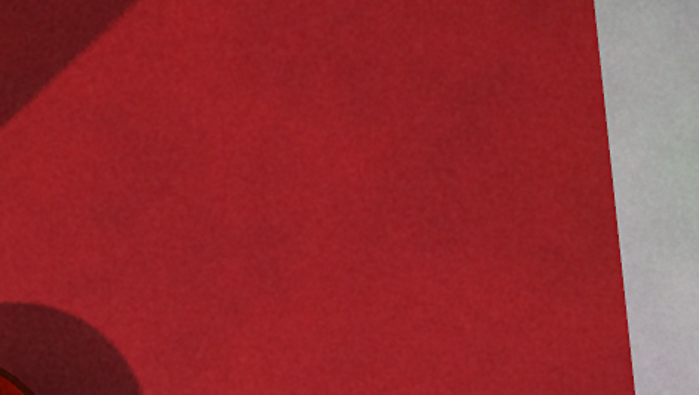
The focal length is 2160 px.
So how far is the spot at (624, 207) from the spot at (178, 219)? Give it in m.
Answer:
As the crow flies, the spot at (624, 207) to the spot at (178, 219) is 0.195 metres.
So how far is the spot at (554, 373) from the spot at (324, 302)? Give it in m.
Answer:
As the crow flies, the spot at (554, 373) to the spot at (324, 302) is 0.103 metres.
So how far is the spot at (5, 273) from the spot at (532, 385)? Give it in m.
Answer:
As the crow flies, the spot at (5, 273) to the spot at (532, 385) is 0.229 metres.
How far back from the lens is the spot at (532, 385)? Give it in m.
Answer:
The spot at (532, 385) is at a depth of 0.922 metres.
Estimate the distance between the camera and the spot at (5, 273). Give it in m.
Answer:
The spot at (5, 273) appears at a camera distance of 0.920 metres.
